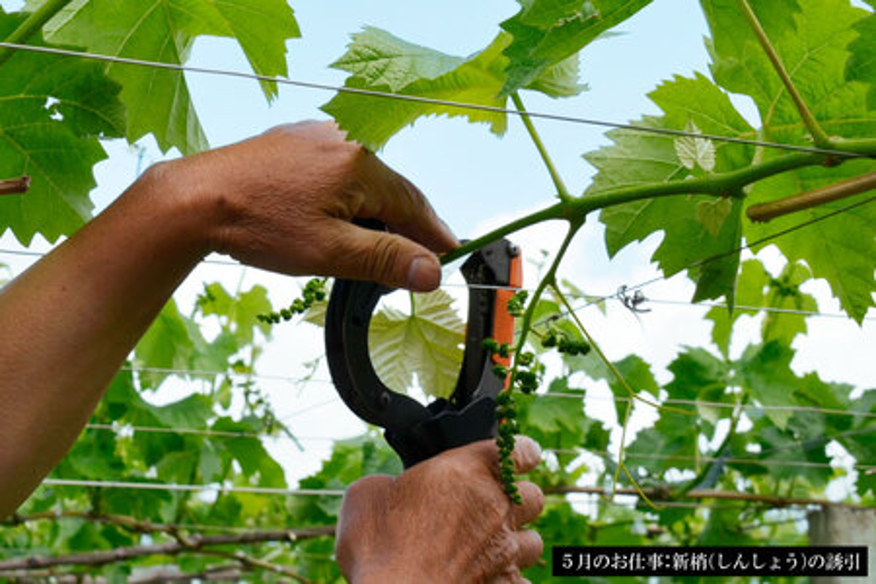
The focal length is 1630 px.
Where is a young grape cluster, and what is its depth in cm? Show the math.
Position in the image: (511, 407)
Endpoints: (507, 343), (509, 497)
Size in the image = √((509 − 507)² + (497 − 343)²) = 154 px
Actual size ≈ 8.5 cm
Distance = focal length × actual size / size in the image = 1630 × 8.5 / 154 = 90.0 cm
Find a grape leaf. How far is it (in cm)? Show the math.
Position in the image: (427, 82)
Endpoints: (324, 106), (577, 76)
Size in the image = √((577 − 324)² + (106 − 76)²) = 255 px
Actual size ≈ 14.0 cm
Distance = focal length × actual size / size in the image = 1630 × 14.0 / 255 = 89.5 cm
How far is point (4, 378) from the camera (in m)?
0.855
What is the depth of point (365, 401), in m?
0.957
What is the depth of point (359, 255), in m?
0.871
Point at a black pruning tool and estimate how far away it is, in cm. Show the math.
Position in the image: (474, 370)
Endpoints: (361, 417), (520, 281)
Size in the image = √((520 − 361)² + (417 − 281)²) = 209 px
Actual size ≈ 12.8 cm
Distance = focal length × actual size / size in the image = 1630 × 12.8 / 209 = 99.8 cm
